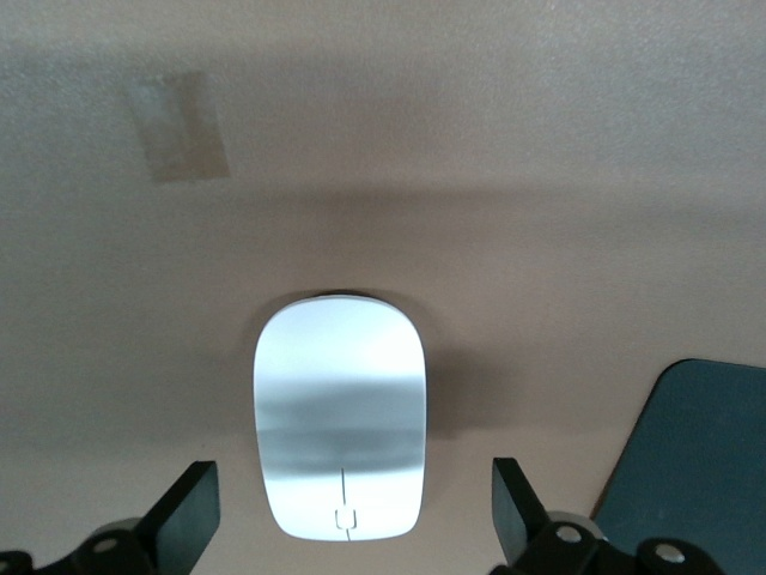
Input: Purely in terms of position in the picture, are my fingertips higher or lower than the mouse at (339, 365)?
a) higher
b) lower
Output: b) lower
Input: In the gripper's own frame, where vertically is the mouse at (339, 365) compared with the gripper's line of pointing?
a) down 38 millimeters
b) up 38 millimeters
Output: b) up 38 millimeters
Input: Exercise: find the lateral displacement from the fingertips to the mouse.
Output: Left 6 millimeters
